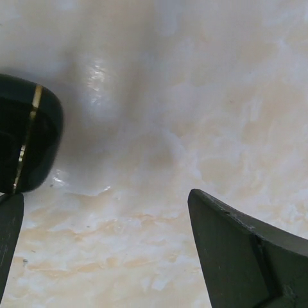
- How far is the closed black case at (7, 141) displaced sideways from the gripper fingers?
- left: 4.0 cm
